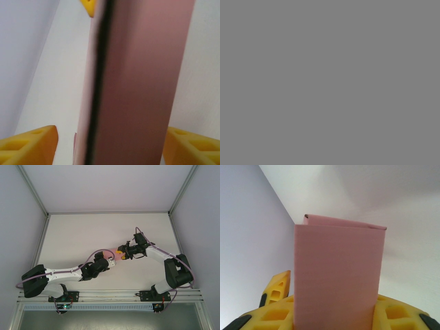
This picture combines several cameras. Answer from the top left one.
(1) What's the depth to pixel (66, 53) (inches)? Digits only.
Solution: 14.1
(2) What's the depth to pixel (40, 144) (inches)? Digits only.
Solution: 2.8
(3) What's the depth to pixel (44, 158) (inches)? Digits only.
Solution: 3.0
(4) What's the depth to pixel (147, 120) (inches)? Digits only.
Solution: 2.7
